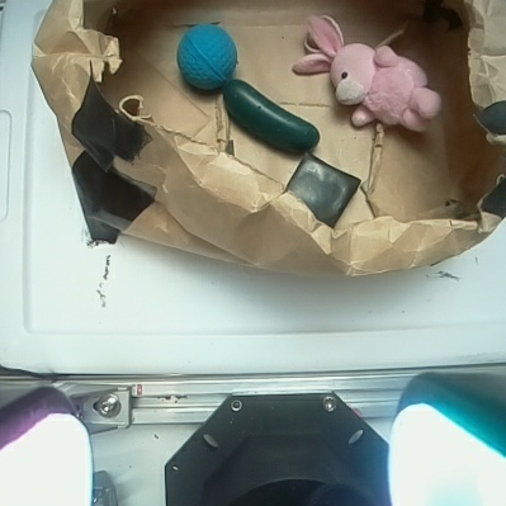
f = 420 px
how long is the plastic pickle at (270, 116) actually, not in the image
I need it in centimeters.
7.3
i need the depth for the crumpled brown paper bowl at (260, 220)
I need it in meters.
0.182
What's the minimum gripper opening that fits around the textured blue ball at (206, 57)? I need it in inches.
1.5
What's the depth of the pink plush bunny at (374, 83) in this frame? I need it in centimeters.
26.8
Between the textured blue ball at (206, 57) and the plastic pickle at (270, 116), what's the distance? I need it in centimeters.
5.6
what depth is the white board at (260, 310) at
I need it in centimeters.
28.9
